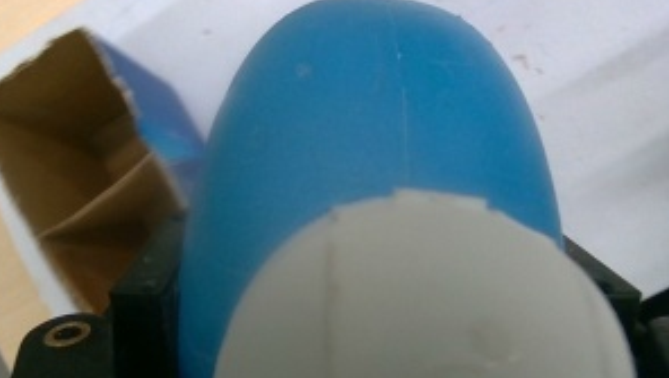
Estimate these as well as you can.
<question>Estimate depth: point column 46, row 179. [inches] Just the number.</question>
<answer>14.0</answer>
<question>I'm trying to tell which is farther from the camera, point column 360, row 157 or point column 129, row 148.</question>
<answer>point column 129, row 148</answer>
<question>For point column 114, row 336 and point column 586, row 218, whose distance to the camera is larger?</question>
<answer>point column 586, row 218</answer>
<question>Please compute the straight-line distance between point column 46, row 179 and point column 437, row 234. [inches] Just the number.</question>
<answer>14.7</answer>
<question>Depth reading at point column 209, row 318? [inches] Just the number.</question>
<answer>3.1</answer>
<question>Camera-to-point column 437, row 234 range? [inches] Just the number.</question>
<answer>2.6</answer>
